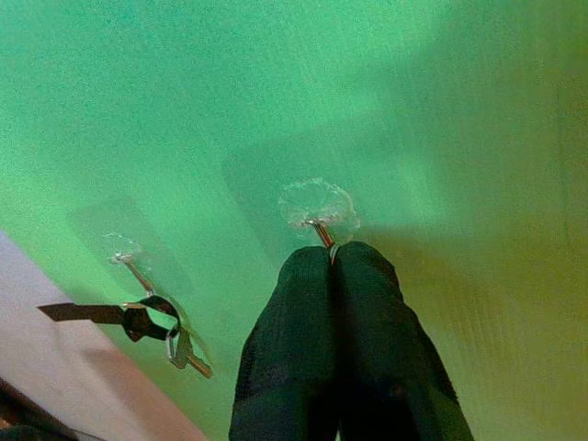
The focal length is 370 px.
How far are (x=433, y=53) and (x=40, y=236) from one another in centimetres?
20.5

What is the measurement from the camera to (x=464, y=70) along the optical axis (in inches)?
3.00

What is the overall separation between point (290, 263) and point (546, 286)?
69 millimetres

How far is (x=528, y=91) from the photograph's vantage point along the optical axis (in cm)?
7.4

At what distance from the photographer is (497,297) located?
0.351 feet

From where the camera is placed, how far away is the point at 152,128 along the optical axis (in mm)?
116

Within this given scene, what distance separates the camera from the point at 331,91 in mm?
89

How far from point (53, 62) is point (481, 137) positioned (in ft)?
0.412

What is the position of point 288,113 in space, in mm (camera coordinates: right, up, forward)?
(-2, 27, 97)

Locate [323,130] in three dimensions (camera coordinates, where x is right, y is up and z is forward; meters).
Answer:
(0.008, 0.022, 0.096)

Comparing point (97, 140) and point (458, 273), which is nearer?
point (458, 273)

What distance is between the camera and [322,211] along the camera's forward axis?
112mm

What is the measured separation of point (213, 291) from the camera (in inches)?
6.27

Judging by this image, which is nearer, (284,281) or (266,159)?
(284,281)

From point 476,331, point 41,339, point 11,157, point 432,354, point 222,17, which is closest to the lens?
point 432,354

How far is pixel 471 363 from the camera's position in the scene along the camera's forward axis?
127 millimetres

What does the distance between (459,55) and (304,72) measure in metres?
0.034

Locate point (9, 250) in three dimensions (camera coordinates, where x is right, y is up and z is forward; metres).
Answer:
(-0.172, -0.020, 0.223)

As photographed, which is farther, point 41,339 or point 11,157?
point 41,339

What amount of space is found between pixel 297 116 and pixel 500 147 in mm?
48

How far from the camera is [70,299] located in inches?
9.17

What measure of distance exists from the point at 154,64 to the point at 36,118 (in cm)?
6.5

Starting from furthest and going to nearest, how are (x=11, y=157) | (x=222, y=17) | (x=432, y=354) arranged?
(x=11, y=157)
(x=222, y=17)
(x=432, y=354)
